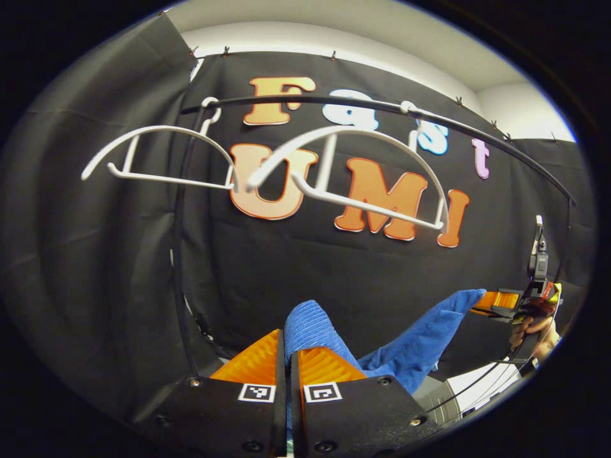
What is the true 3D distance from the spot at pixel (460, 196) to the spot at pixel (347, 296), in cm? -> My estimate is 70.7 cm.
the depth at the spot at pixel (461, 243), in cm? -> Around 71.8 cm.
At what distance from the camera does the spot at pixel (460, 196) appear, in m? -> Roughly 0.682 m.
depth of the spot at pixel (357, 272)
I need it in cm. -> It's 80.6 cm away.
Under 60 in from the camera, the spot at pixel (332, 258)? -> yes
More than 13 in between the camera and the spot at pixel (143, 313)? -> yes
